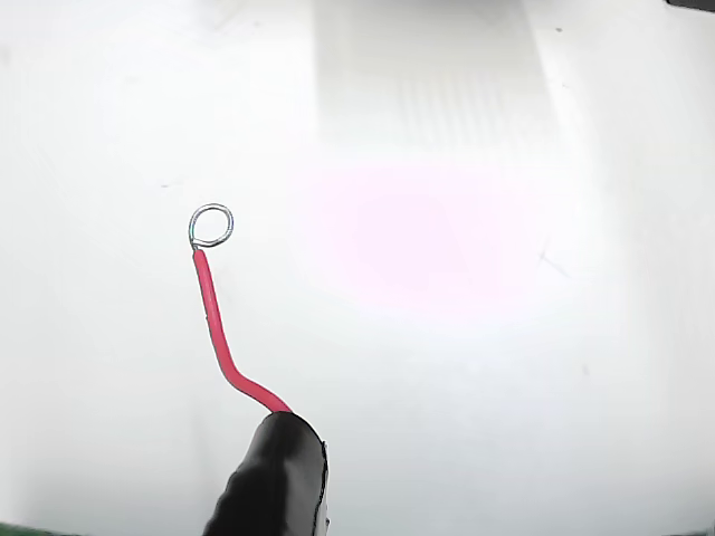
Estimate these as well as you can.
How far away from the viewer does the surface at [270, 262] sit?
10.1 inches
Find the depth of the surface at [45, 404].
9.1 inches
How far does the surface at [354, 326] lie from the point of view of this shot?
9.7 inches
how far is it the surface at [680, 472] to the surface at [354, 326]
4.7 inches
So how far away from us is the surface at [485, 404] in this picture?
9.3 inches
What's the camera's distance to the surface at [420, 169]?
10.7 inches
